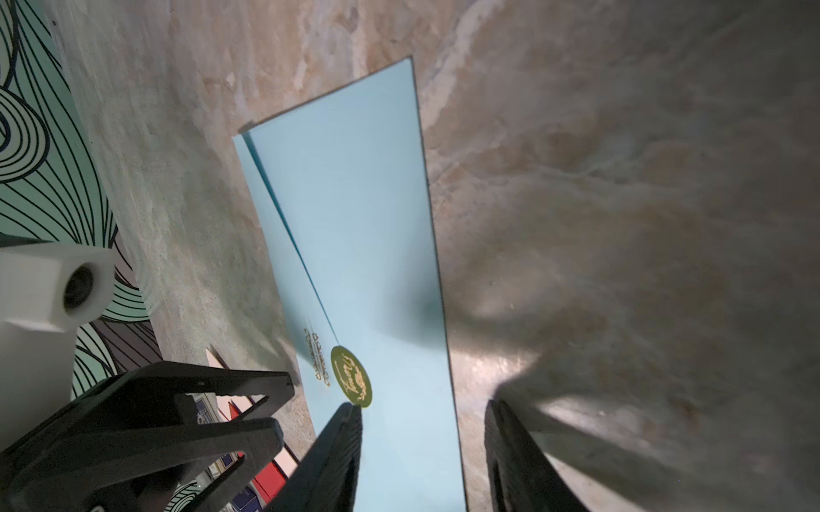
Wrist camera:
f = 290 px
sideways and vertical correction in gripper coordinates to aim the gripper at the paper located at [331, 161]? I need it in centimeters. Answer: 3.4 centimeters to the left; 6.8 centimeters up.
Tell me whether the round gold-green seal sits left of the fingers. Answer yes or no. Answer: Yes.
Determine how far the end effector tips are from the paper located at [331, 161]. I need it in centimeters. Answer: Approx. 9.1 centimeters.
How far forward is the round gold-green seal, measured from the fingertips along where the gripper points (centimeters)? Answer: Approx. 4.2 centimeters.
